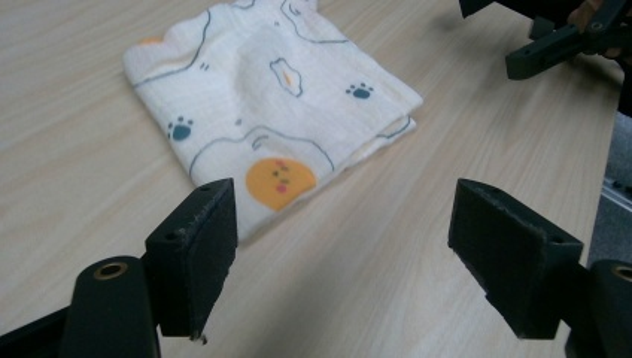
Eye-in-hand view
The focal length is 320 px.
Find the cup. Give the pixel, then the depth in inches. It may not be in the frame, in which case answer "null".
null

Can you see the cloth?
yes

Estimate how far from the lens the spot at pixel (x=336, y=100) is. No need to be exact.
roughly 8 inches

